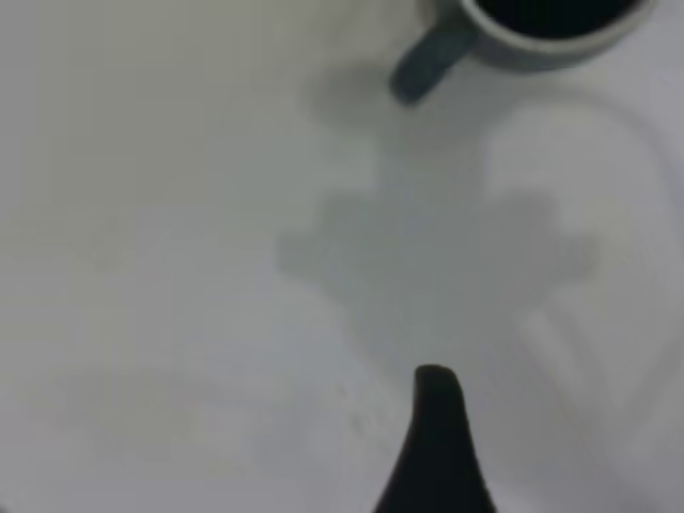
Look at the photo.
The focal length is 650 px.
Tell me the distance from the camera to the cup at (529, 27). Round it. ~31 cm
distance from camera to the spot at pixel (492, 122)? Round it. ~33 cm
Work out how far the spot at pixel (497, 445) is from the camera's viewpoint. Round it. ~37 cm
